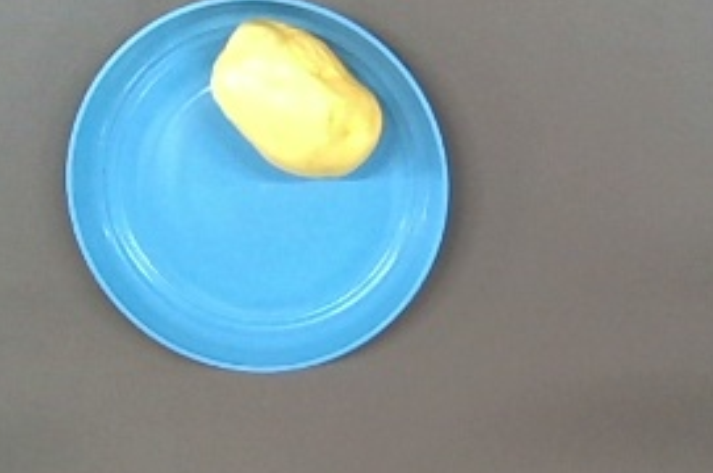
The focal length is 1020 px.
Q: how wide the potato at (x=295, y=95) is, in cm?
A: Around 6.1 cm
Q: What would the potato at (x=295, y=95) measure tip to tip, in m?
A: Around 0.090 m
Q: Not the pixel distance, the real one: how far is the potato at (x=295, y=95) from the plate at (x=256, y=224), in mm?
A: Around 90 mm
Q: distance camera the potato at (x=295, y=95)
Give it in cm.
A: Around 49.2 cm
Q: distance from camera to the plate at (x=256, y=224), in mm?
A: Around 554 mm
